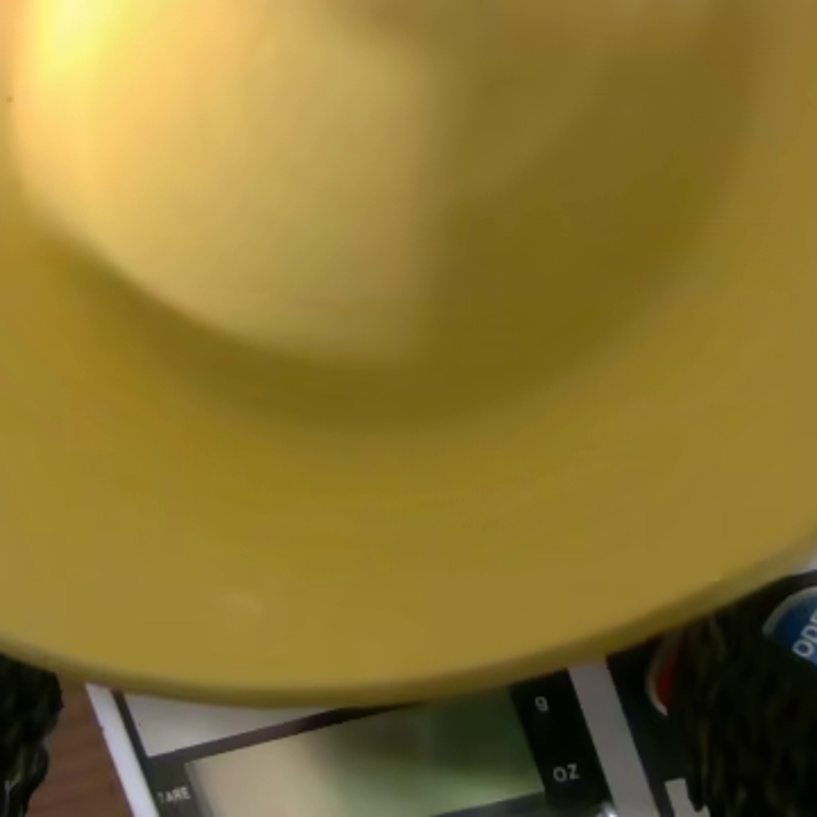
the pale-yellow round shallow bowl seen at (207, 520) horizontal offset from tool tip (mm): left 13
